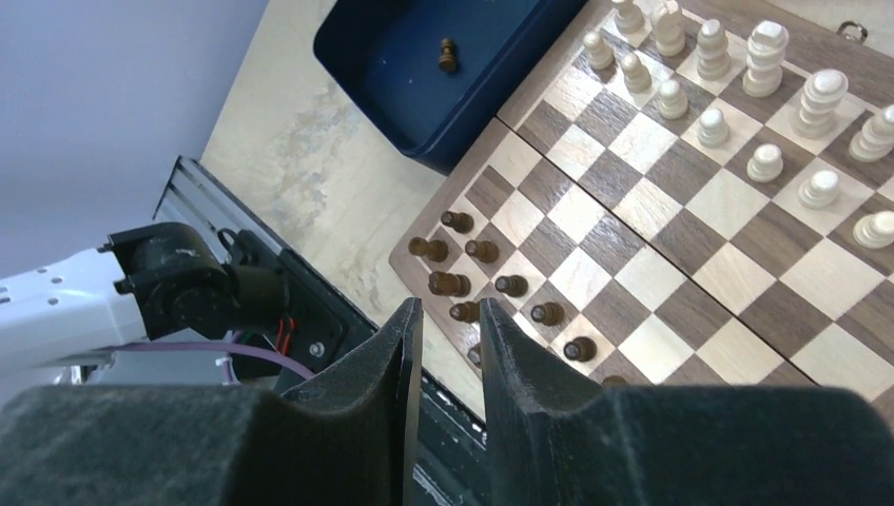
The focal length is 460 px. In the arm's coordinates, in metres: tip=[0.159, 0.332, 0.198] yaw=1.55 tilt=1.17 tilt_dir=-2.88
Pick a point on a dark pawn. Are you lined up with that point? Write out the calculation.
Dark pawn: pixel (510, 285)
Spot straight below the gripper: (593, 326)
Offset right in the image ≈ -0.048 m
Offset up in the image ≈ 0.028 m
Image right, in the arm's axes = (cos(yaw), sin(yaw)) = (cos(1.55), sin(1.55)) = (0.021, 1.000)
Image up, in the arm's axes = (-sin(yaw), cos(yaw)) = (-1.000, 0.021)
Move = offset right × image right + offset up × image up = -0.048 × (0.021, 1.000) + 0.028 × (-1.000, 0.021) = (-0.029, -0.047) m
New position = tip + move = (0.159, 0.332) + (-0.029, -0.047) = (0.130, 0.285) m
Length of the move = √((-0.029)² + (-0.047)²) = 0.055 m
Lined up (within 0.02 m)? 0.055 ≥ 0.02, so no
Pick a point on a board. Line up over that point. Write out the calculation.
Board: pixel (774, 273)
Spot straight below the gripper: (593, 326)
Offset right in the image ≈ 0.096 m
Offset up in the image ≈ 0.026 m
Image right, in the arm's axes = (cos(yaw), sin(yaw)) = (cos(1.55), sin(1.55)) = (0.021, 1.000)
Image up, in the arm's axes = (-sin(yaw), cos(yaw)) = (-1.000, 0.021)
Move = offset right × image right + offset up × image up = 0.096 × (0.021, 1.000) + 0.026 × (-1.000, 0.021) = (-0.024, 0.097) m
New position = tip + move = (0.159, 0.332) + (-0.024, 0.097) = (0.135, 0.429) m
Length of the move = √((-0.024)² + 0.097²) = 0.100 m
Lined up before moving (within 0.02 m)? 0.100 ≥ 0.02, so no
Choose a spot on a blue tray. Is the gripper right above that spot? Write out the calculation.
Blue tray: pixel (429, 108)
Spot straight below the gripper: (593, 326)
Offset right in the image ≈ -0.136 m
Offset up in the image ≈ 0.194 m
Image right, in the arm's axes = (cos(yaw), sin(yaw)) = (cos(1.55), sin(1.55)) = (0.021, 1.000)
Image up, in the arm's axes = (-sin(yaw), cos(yaw)) = (-1.000, 0.021)
Move = offset right × image right + offset up × image up = -0.136 × (0.021, 1.000) + 0.194 × (-1.000, 0.021) = (-0.197, -0.132) m
New position = tip + move = (0.159, 0.332) + (-0.197, -0.132) = (-0.038, 0.200) m
Length of the move = √((-0.197)² + (-0.132)²) = 0.237 m
Lined up (within 0.02 m)? 0.237 ≥ 0.02, so no
